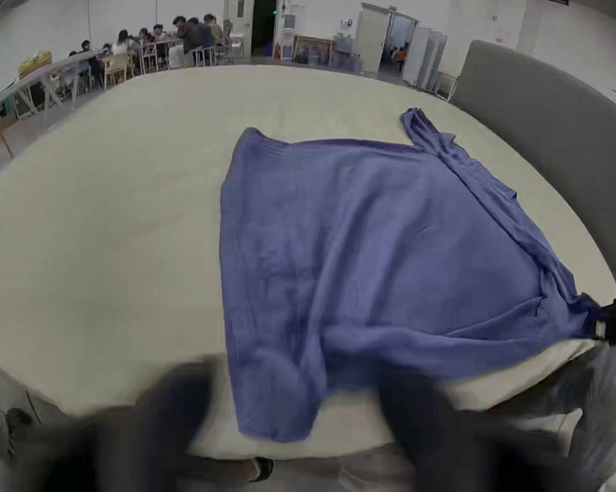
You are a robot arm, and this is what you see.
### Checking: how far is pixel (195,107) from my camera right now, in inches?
18.7 in.

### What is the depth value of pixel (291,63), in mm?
4884 mm.

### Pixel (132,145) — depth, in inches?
13.1 in.

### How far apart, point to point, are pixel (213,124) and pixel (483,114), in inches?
55.4 in.

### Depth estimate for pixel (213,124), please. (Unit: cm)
40.0 cm.

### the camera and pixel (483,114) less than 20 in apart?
No.

